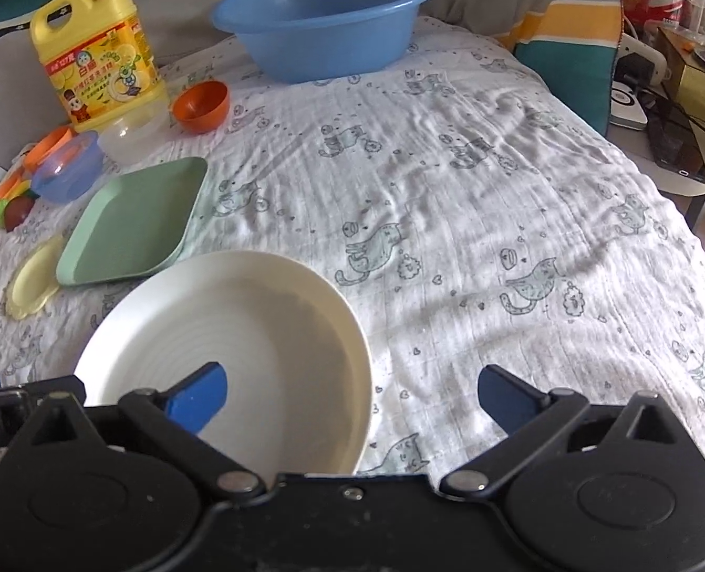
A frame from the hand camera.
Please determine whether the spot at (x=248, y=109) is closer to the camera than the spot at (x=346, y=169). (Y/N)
N
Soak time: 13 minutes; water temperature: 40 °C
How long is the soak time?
13 minutes
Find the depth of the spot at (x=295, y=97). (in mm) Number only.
388
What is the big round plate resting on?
It is resting on a white cloth printed with cats.
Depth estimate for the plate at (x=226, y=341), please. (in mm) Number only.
219
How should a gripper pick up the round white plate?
Grip it firmly by the rim and keep it level as it lifts.
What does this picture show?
A two-jawed gripper with blue pads is over a cat-print cloth holding a white round plate, a green tray, small colourful bowls, a yellow jug and a blue basin.
